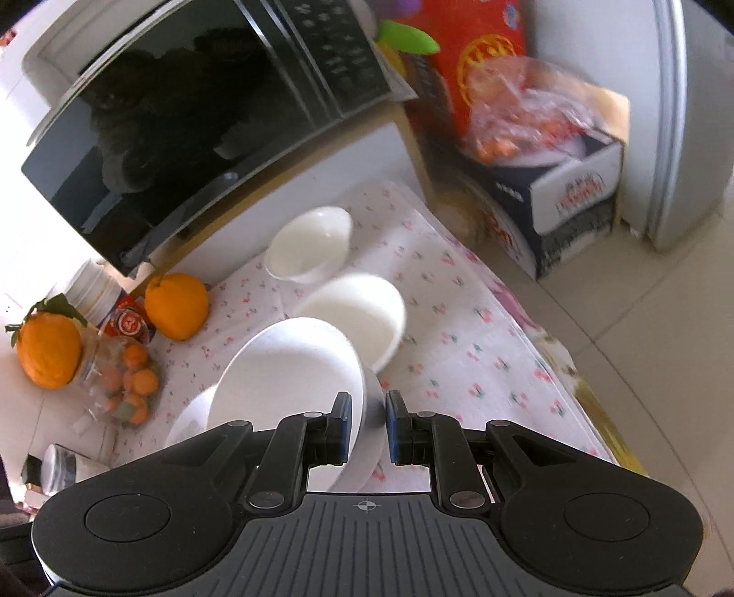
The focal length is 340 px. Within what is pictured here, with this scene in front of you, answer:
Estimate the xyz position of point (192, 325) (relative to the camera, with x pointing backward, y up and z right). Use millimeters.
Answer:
(-429, -12, -243)

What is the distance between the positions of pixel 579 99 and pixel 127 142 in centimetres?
64.7

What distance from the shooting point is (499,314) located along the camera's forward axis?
0.286 metres

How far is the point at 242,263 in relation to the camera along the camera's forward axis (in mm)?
510

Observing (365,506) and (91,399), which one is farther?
(91,399)

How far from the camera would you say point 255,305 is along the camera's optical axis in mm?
431

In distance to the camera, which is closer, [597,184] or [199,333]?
[199,333]

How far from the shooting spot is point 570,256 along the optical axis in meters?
0.621

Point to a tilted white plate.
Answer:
(285, 377)

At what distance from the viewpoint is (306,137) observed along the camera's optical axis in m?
0.377

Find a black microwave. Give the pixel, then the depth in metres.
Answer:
(207, 115), 0.315 metres

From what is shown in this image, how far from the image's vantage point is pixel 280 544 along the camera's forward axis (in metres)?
0.045

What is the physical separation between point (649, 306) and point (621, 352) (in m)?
0.128

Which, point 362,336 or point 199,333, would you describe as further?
point 199,333

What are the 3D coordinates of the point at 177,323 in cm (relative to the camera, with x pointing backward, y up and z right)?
(-41.1, -0.8, -25.8)

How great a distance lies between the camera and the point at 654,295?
0.508 m

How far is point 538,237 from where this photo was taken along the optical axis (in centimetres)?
54.6

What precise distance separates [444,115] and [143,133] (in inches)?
20.64

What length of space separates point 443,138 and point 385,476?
649 mm
